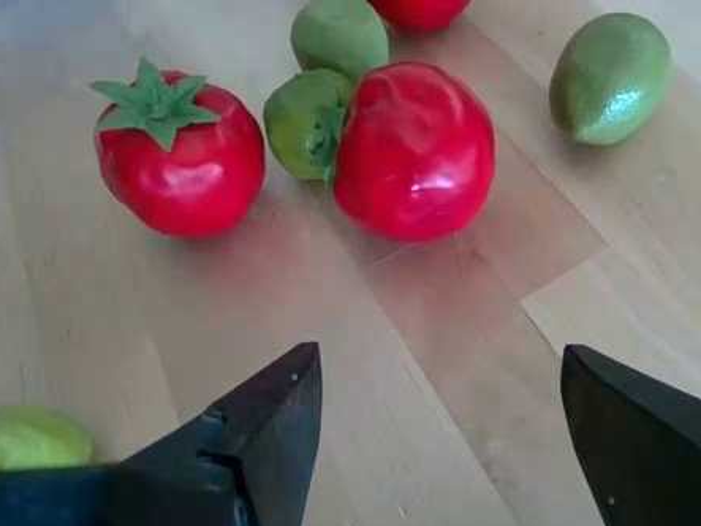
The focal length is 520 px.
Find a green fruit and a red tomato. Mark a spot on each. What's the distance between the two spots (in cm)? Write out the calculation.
Green fruit: at (611, 76), depth ≈ 21.2 cm
Red tomato: at (415, 159), depth ≈ 18.4 cm
Offset across the image ≈ 9.2 cm
Depth offset = 21.2 - 18.4 = 2.8 cm
Straight-line distance = sqrt(offset across the image^2 + depth offset^2) = sqrt(9.2^2 + 2.8^2) = 9.6 cm
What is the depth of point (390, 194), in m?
0.189
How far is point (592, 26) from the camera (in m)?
0.224
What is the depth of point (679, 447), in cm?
7.1
